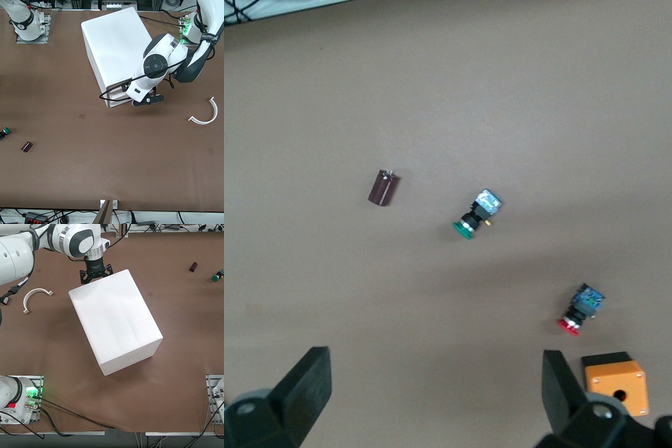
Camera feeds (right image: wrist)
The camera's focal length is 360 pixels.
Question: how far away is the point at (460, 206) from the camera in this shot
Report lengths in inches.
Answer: It's roughly 22.5in from the lens.

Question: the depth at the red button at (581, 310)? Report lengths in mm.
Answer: The depth is 549mm.

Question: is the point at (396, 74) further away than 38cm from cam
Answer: yes

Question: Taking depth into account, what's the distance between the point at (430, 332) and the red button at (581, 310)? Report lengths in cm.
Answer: 24.7cm

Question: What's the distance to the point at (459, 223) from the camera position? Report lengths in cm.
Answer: I'd say 55.8cm.

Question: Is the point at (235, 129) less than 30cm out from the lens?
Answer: no

